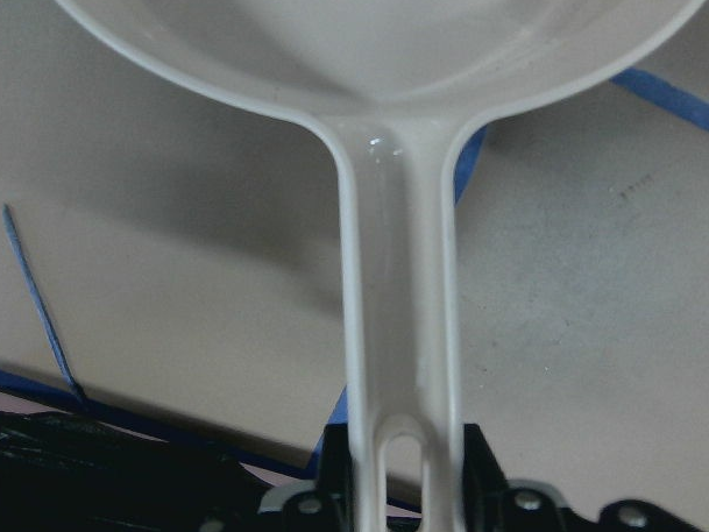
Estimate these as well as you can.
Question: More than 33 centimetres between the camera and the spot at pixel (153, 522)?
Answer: no

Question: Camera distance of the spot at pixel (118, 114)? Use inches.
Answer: 8.8 inches

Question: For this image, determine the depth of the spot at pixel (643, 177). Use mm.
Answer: 238 millimetres

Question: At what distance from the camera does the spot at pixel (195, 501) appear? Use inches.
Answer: 9.6 inches

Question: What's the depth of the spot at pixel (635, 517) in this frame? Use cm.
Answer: 10.2 centimetres

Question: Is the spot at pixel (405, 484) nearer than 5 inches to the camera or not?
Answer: no

